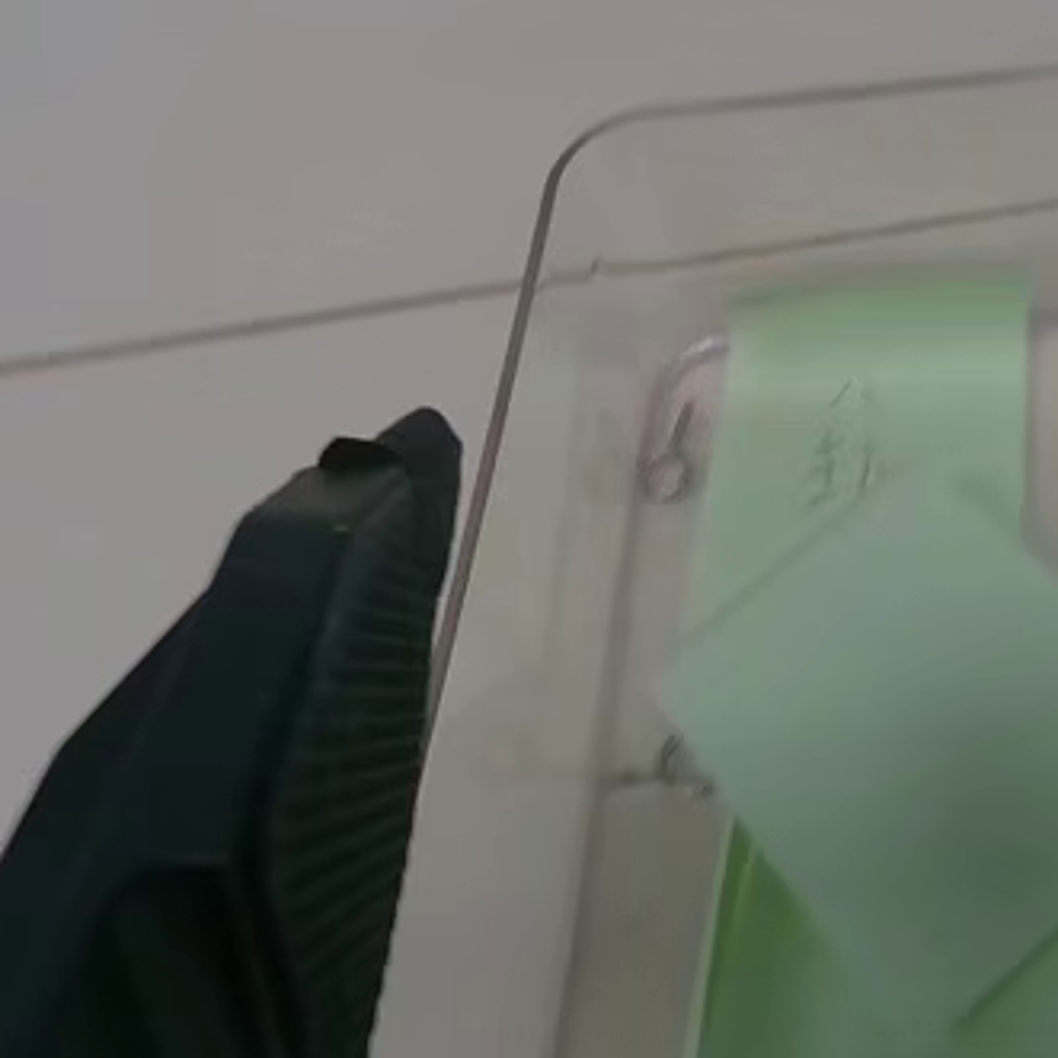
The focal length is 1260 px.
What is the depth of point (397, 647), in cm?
8.0
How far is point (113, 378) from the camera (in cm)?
26.6
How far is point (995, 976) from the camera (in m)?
0.147
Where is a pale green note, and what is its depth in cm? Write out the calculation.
Pixel: (871, 381)
Edges: (714, 444), (1024, 444)
Apparent span = 1024 - 714 = 310 px
Actual span ~ 5.0 cm
Distance = focal length * actual span / apparent span = 1260 * 5.0 / 310 = 20.3 cm
